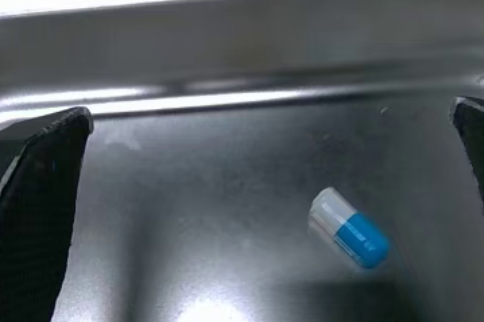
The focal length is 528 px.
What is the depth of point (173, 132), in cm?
13.8
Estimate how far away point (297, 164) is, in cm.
13.1
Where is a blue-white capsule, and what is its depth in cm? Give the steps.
Pixel: (350, 227)
Endpoints: (317, 196), (381, 261)
Size in the image = √((381 − 317)² + (261 − 196)²) = 91 px
Real size ≈ 2.0 cm
Depth = focal length × real size / size in the image = 528 × 2.0 / 91 = 11.6 cm
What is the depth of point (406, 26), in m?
0.135
